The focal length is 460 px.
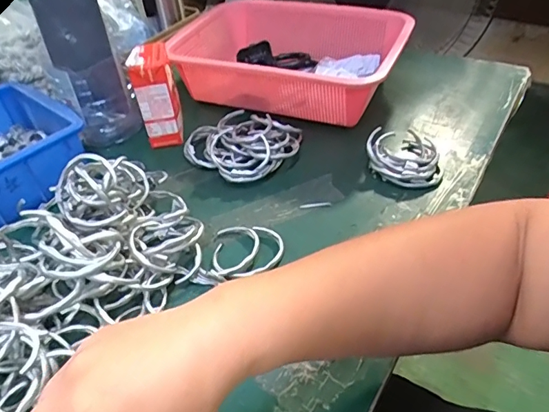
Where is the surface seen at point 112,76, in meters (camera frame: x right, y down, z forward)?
(-0.198, -0.159, 0.555)

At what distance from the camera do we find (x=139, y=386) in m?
0.208

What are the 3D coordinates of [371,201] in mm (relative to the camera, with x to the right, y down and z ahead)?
(99, -4, 474)

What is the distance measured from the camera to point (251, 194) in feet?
1.613

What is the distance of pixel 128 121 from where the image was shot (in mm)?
595

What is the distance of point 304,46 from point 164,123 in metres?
0.303

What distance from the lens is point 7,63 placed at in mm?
572

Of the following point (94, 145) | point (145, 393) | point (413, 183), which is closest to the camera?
point (145, 393)

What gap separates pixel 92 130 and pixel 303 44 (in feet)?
1.172

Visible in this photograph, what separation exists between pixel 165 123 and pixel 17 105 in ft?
0.656

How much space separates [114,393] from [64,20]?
0.460 metres

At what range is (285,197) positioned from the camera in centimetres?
48.3

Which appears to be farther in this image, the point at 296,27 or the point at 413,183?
the point at 296,27

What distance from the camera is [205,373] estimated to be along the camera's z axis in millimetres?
219

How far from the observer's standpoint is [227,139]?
52.2cm

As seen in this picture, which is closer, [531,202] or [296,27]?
[531,202]

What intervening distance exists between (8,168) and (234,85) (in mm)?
280

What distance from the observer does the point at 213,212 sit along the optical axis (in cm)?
47.1

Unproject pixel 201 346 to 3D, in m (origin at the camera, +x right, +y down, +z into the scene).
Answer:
(-0.035, 0.068, 0.221)

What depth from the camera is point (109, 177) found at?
38.7 cm

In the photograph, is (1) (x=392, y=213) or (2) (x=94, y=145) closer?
(1) (x=392, y=213)

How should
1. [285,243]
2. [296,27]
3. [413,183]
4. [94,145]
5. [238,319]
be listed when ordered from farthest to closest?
[296,27], [94,145], [413,183], [285,243], [238,319]

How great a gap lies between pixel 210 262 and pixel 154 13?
465 millimetres
